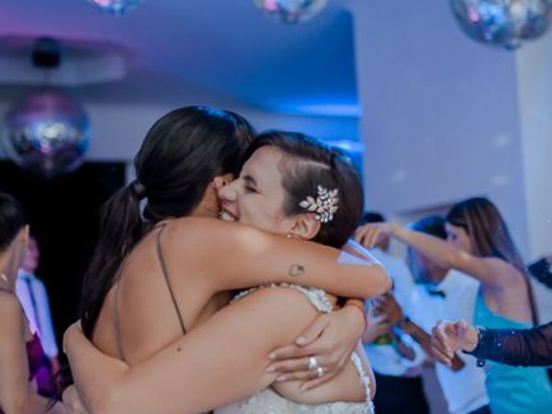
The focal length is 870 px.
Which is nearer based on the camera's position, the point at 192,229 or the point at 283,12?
the point at 192,229

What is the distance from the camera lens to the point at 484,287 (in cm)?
311

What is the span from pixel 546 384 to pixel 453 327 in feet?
3.65

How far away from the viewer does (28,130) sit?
18.5 ft

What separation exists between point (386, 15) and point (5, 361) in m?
3.69

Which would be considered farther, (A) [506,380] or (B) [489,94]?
(B) [489,94]

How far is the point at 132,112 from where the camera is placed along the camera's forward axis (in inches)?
329

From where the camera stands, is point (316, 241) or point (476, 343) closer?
point (316, 241)

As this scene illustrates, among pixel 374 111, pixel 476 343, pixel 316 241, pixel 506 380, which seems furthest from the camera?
pixel 374 111

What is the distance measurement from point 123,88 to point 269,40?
185 cm

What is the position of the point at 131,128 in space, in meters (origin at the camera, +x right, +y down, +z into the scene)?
(-1.40, -0.75, 8.36)

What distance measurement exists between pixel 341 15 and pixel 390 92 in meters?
0.80

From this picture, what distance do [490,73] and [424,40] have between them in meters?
0.69

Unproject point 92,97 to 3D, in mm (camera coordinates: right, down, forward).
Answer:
(-1667, -995, 7846)

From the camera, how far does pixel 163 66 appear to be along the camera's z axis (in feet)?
22.6

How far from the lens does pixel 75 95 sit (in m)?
7.67

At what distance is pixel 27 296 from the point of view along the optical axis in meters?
4.84

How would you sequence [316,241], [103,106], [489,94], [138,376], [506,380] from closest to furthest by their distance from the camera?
[138,376]
[316,241]
[506,380]
[489,94]
[103,106]

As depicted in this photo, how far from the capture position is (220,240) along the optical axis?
1.30 meters

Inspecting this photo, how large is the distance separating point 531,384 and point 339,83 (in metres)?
4.91

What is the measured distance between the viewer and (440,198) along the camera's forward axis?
15.9ft

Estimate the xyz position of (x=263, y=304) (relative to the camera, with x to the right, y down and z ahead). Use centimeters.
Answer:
(-2, 14, 129)

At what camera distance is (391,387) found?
390 centimetres
